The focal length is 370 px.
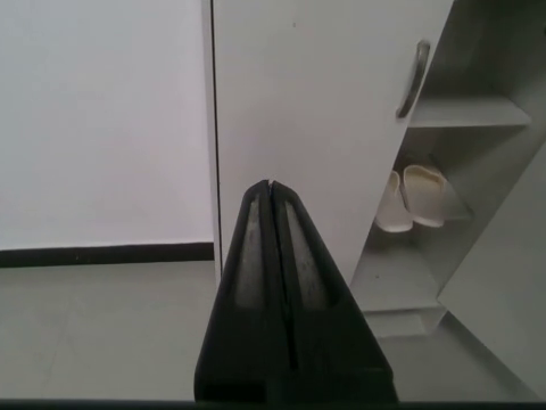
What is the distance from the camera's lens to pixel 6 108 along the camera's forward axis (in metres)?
0.765

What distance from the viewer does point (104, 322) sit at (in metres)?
1.001

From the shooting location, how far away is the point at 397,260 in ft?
3.439

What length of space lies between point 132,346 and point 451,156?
93.9 cm

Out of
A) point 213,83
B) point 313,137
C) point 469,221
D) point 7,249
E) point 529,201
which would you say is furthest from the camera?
point 7,249

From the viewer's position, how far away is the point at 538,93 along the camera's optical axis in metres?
0.681

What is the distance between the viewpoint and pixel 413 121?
649 millimetres

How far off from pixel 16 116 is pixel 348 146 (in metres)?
0.719

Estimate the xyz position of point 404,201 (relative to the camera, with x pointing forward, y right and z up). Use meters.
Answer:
(0.854, 0.288, 0.009)

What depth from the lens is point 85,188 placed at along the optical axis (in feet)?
3.055

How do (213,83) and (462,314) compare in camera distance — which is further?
(462,314)

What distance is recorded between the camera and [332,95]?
50.2 centimetres

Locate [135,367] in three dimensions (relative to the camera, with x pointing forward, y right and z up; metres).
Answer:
(0.933, -0.355, -0.420)

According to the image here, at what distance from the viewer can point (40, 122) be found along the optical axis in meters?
0.795

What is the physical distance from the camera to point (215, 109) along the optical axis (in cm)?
48.2

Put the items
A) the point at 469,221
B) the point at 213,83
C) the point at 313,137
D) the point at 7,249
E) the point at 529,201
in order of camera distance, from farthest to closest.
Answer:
the point at 7,249 → the point at 469,221 → the point at 529,201 → the point at 313,137 → the point at 213,83

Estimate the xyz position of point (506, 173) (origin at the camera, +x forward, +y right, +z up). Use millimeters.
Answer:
(754, 445, 60)

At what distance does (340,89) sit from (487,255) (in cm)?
53.9

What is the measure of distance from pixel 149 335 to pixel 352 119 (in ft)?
2.613

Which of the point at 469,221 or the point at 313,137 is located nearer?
the point at 313,137

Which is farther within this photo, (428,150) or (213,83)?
(428,150)

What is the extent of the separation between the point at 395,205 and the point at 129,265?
0.791 m

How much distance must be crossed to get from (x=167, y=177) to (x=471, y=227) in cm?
72.0
